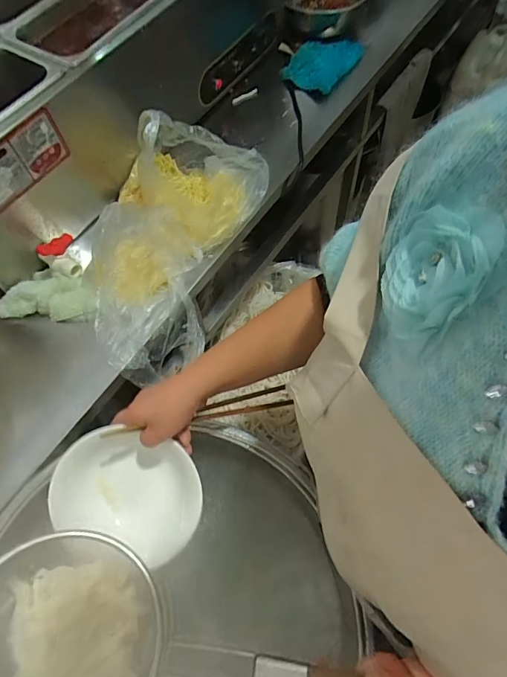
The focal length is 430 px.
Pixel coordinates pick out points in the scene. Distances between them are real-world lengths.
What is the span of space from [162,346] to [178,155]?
38.1 centimetres

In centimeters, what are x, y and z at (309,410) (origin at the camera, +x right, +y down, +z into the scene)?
(4.3, 5.5, 32.5)

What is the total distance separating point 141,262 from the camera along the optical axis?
0.652 meters

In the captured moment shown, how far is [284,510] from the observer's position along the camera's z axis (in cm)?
66.5

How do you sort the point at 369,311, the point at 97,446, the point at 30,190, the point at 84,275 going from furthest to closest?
the point at 84,275, the point at 30,190, the point at 97,446, the point at 369,311

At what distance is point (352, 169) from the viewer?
3.756ft

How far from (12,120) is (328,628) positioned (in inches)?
31.24

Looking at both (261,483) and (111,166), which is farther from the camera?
(111,166)

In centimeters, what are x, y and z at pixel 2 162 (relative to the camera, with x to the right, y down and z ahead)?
(-33.4, -23.4, 56.8)

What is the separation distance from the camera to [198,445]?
0.705m

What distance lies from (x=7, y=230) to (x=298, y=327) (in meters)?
0.473

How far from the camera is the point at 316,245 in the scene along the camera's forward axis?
67.50 inches

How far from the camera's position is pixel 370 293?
11.03 inches

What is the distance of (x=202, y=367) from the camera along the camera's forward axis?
1.533 ft

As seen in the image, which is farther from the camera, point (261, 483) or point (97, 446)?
point (261, 483)

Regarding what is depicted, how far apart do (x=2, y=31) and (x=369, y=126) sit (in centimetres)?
80.3

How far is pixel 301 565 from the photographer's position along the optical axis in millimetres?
623

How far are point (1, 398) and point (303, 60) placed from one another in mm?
907

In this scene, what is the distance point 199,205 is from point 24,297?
318mm

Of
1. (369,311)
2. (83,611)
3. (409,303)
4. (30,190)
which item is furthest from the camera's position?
(30,190)

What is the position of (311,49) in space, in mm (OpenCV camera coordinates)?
(124, -612, 903)

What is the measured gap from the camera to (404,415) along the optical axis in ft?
0.812

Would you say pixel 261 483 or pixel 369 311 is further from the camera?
pixel 261 483
